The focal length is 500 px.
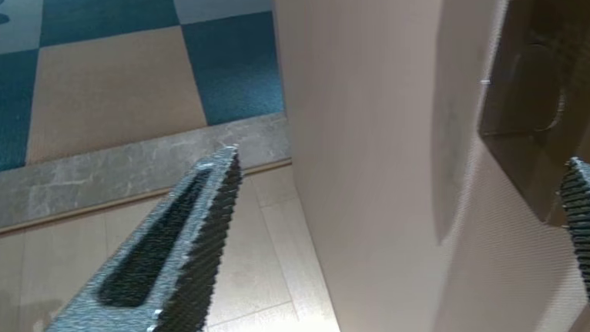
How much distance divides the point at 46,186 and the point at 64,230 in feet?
0.627

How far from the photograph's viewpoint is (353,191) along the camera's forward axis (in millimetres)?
650

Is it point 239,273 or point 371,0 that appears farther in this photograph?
point 239,273

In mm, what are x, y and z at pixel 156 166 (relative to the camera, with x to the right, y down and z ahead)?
(-399, 4, 1514)

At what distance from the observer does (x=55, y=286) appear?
1.262 m

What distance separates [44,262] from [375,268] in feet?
3.354

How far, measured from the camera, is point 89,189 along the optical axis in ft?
4.858

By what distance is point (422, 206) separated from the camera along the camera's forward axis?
396 mm

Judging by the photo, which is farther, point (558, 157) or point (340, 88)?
point (340, 88)

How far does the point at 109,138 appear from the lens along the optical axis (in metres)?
1.655

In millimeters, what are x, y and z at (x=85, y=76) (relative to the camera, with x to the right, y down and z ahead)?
(-755, -323, 1935)

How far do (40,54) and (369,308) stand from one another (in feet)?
6.078

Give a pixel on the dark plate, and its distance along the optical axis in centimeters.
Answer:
(538,54), 19.1 centimeters

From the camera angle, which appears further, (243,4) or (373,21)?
(243,4)

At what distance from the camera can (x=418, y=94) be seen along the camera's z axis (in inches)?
13.97

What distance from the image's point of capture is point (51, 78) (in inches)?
76.32

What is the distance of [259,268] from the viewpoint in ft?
4.075

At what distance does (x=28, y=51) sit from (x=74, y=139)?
0.656 meters
